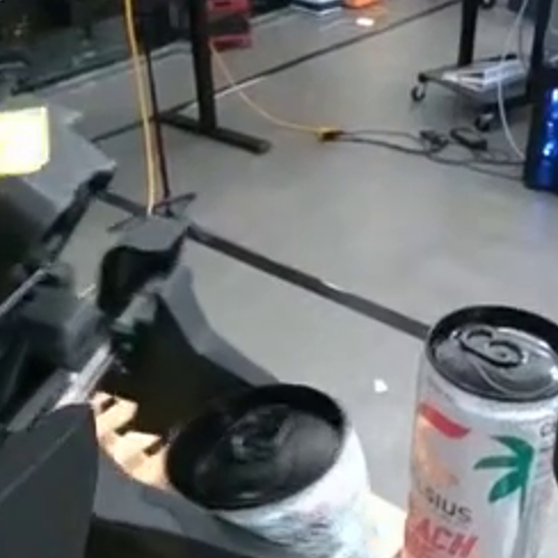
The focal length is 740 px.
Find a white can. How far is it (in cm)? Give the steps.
Location: (490, 481)
Opposite edges: (413, 466), (550, 500)
Size in the image = sqrt((550 - 413)^2 + (500 - 466)^2) = 141 px
Real size ≈ 5.1 cm
Depth = focal length * real size / size in the image = 740 * 5.1 / 141 = 26.8 cm
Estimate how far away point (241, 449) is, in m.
0.216
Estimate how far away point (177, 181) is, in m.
3.104
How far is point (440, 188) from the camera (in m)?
2.977
